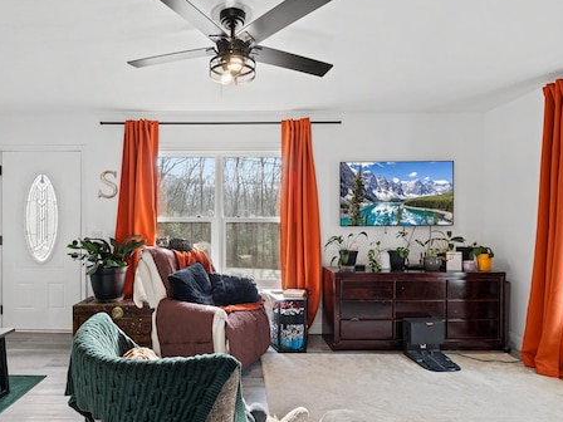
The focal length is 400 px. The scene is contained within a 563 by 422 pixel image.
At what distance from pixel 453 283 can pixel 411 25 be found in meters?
2.50

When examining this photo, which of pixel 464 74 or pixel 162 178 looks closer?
pixel 464 74

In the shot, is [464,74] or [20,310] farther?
[20,310]

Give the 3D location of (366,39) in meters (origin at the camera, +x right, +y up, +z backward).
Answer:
(0.55, 1.13, -2.82)

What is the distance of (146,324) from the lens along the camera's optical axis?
3626mm

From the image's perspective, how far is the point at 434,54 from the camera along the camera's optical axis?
3.13m

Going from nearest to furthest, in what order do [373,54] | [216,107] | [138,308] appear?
[373,54]
[138,308]
[216,107]

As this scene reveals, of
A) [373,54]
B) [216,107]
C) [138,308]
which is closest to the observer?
[373,54]

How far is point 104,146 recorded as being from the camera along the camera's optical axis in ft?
14.4

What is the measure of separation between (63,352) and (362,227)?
3.37 meters

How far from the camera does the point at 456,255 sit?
4227 mm

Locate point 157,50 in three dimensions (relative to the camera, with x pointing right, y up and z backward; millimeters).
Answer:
(-879, 1127, -2818)

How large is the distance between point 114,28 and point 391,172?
321 centimetres

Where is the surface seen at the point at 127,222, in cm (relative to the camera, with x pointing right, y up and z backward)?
(-168, -13, -424)

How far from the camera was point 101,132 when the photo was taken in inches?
173

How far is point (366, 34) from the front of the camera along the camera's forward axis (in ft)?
9.00

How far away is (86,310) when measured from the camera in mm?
3569

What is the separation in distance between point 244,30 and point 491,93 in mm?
2953

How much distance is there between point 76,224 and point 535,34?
173 inches

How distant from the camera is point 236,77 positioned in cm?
228

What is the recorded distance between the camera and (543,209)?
12.1 ft

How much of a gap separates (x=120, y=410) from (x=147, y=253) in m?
2.50
